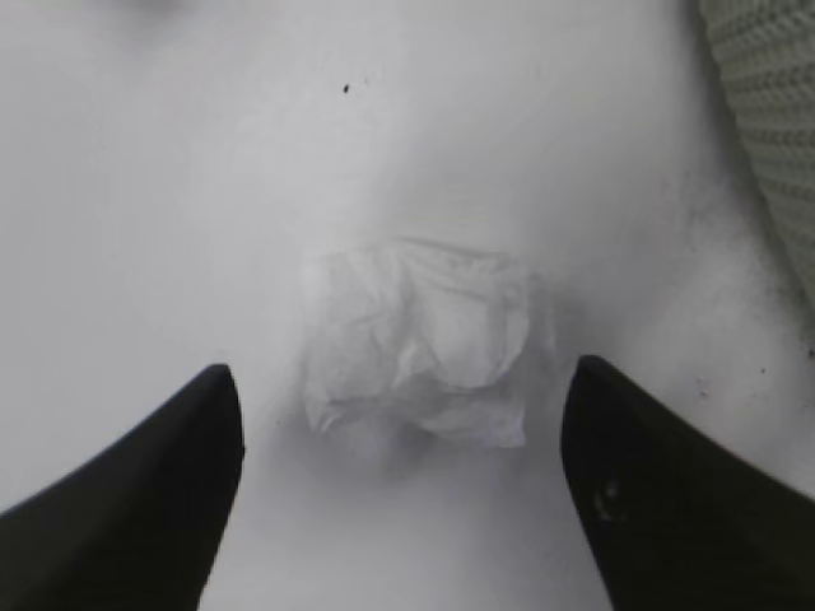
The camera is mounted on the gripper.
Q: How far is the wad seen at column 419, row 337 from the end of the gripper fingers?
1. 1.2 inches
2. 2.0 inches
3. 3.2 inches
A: 1
